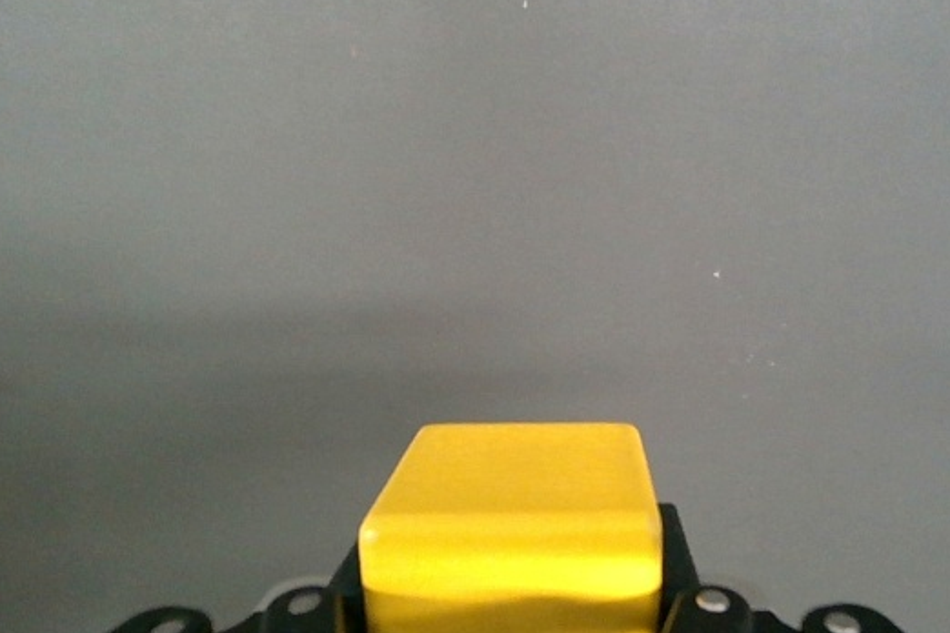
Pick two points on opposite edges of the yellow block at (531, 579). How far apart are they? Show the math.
True span ≈ 4.6 cm
Opposite edges: (363, 579), (659, 579)
Apparent span = 659 − 363 = 296 px
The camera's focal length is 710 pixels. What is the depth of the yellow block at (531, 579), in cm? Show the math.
Depth = focal length × true span / apparent span = 710 × 4.6 / 296 = 11.0 cm
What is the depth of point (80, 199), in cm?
51.2
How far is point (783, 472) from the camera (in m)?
0.57
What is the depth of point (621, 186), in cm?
50.8
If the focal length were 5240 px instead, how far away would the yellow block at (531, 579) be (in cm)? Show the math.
Depth = focal length × true span / apparent span = 5240 × 4.6 / 296 = 81.4 cm
